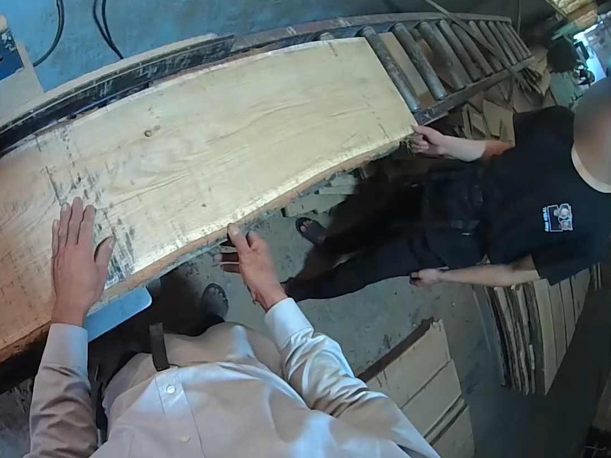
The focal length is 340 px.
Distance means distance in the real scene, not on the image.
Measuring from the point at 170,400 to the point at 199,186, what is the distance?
0.370 meters

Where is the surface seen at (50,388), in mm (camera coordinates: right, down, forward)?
(-328, 215, 320)

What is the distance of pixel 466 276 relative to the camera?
0.911m

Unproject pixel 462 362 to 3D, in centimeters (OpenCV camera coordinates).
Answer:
(124.9, 95.5, 225.3)

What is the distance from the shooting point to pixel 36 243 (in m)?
0.430

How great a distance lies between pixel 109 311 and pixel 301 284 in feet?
3.573

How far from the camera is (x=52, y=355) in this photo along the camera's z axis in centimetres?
34.9

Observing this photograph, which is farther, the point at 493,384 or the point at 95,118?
the point at 493,384

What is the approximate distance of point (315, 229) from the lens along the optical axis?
1.679 meters

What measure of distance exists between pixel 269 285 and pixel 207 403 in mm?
238

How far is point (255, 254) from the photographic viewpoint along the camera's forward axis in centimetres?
56.3

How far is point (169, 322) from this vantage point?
4.275 feet

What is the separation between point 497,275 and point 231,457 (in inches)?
33.62

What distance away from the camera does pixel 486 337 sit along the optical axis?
2.263m

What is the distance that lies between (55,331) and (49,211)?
212mm

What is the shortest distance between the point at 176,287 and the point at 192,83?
3.294ft

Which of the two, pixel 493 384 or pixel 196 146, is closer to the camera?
pixel 196 146

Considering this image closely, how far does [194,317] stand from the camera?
137.8 cm

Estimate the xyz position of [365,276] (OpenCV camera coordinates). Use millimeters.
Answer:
(216, 164, 1186)

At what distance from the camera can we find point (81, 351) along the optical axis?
0.373m
